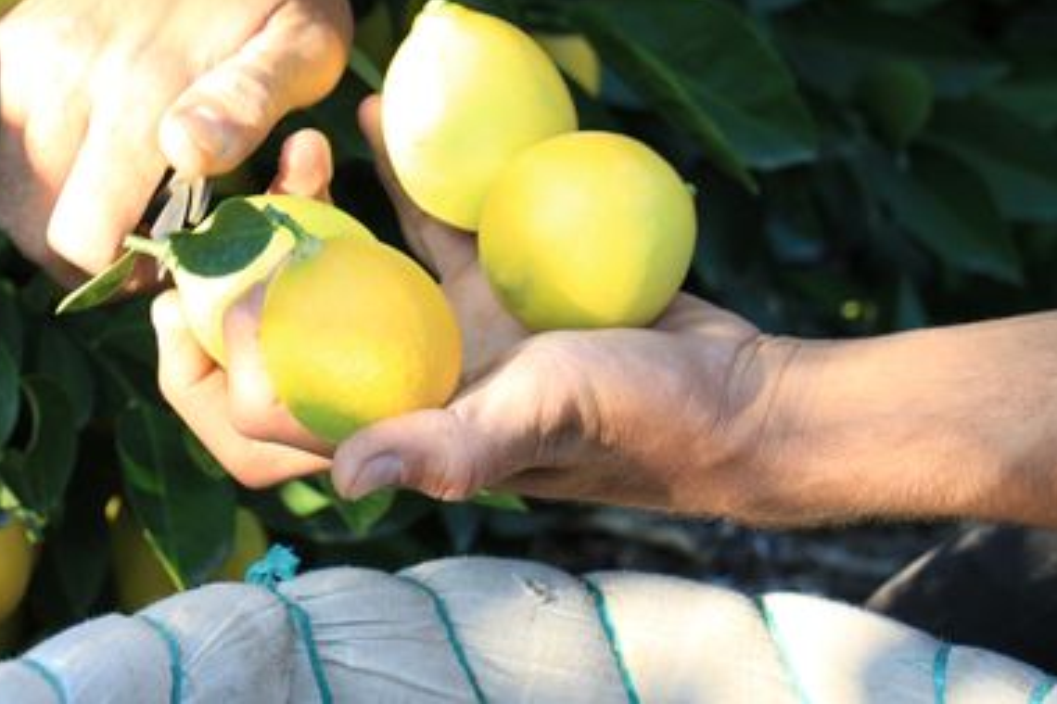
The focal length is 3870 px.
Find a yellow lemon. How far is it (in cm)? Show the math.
Location: (465, 107)
Endpoints: (429, 212), (496, 20)
Apparent span = √((496 − 429)² + (212 − 20)²) = 203 px
Actual span ≈ 5.9 cm
Depth = focal length × actual span ÷ apparent span = 3870 × 5.9 ÷ 203 = 112.5 cm
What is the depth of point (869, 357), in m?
1.09
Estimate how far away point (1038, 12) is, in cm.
182.4
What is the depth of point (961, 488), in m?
1.07
